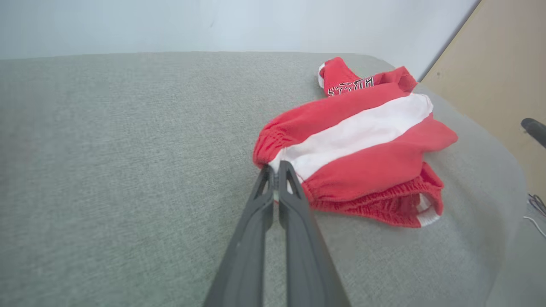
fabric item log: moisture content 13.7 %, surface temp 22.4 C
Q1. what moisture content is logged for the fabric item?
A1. The logged moisture content is 13.7 %.

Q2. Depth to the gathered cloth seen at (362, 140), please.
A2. 16.8 centimeters

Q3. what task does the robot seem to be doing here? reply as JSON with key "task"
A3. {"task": "grasping or handling a red and white garment on a table"}

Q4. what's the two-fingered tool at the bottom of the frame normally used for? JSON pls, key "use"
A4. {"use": "gripping and moving objects"}

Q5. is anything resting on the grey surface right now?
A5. Yes, something is lying on it.

